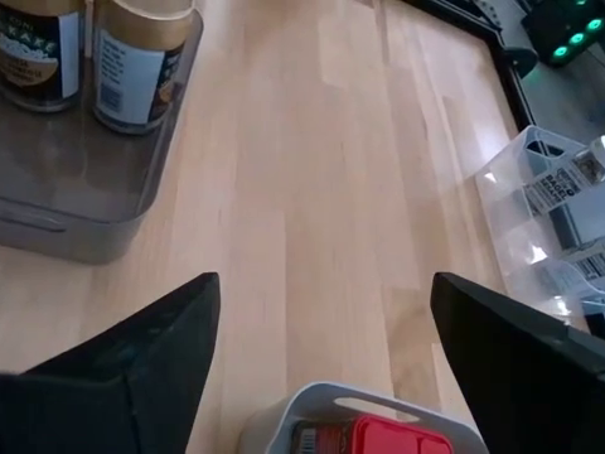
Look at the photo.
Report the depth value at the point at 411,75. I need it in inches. 22.2
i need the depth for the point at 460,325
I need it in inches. 3.8
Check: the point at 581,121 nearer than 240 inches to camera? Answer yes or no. yes
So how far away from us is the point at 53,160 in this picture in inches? 11.4
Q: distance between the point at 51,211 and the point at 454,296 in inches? 7.6
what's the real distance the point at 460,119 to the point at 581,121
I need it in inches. 120.2
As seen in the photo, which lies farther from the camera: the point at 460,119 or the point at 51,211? point at 460,119
